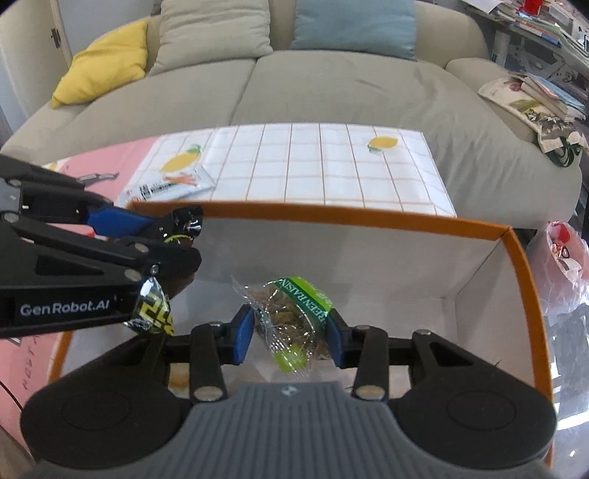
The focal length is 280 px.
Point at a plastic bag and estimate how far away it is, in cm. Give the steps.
Pixel: (293, 310)
Edge pixels: (258, 334), (328, 299)
Size in the image = √((328 − 258)² + (334 − 299)²) = 78 px
Actual size ≈ 3.9 cm
Depth = focal length × actual size / size in the image = 280 × 3.9 / 78 = 14.0 cm
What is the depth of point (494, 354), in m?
0.153
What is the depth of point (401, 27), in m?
0.665
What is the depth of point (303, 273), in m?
0.232
